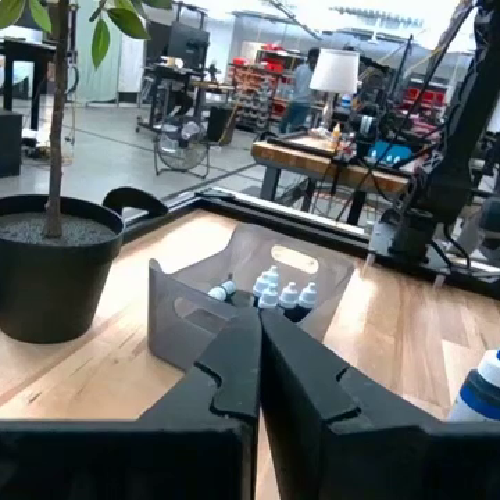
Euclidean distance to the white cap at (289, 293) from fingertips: 14 inches.
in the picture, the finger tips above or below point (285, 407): Above.
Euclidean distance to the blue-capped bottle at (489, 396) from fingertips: 11 inches.
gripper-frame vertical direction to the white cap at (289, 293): Down.
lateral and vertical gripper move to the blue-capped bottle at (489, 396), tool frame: 7 inches to the right / 5 inches down.
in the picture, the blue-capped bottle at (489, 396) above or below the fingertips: Below.
